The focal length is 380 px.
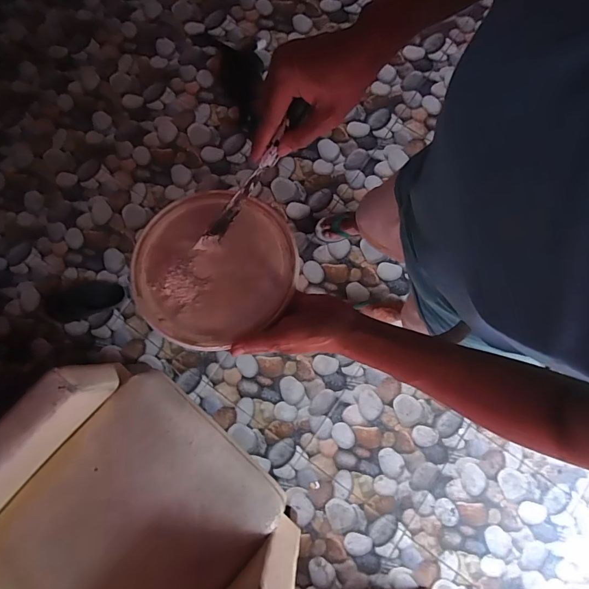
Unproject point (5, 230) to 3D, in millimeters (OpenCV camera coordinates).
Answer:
(-1082, -241, 1469)

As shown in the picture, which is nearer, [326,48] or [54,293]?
[326,48]

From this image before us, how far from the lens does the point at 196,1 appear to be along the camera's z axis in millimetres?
1583

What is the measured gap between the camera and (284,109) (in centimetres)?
32.6

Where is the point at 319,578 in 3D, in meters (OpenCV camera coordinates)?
(0.080, 0.907, 1.257)

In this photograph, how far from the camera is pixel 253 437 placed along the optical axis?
1319 millimetres

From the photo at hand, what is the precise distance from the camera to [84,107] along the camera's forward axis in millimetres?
1569

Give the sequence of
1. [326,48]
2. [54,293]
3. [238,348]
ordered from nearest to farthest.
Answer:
[326,48] < [238,348] < [54,293]

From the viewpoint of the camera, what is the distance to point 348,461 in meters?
1.290

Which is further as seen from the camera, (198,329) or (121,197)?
(121,197)

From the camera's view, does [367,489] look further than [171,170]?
No

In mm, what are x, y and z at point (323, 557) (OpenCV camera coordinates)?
(94, 843, 1259)

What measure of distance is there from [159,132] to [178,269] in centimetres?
131.0

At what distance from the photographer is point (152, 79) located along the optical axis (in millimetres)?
1567

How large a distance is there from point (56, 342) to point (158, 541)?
825 mm

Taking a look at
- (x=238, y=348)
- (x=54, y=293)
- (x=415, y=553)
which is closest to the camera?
(x=238, y=348)

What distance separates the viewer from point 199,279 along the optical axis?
42.3 cm

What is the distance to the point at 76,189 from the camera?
4.820 ft

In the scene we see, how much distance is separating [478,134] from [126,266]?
1.397 meters

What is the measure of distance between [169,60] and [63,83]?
1.481 feet

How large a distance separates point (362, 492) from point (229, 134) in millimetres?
1382

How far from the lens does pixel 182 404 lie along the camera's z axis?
3.230 ft

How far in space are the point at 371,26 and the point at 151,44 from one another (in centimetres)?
162.8
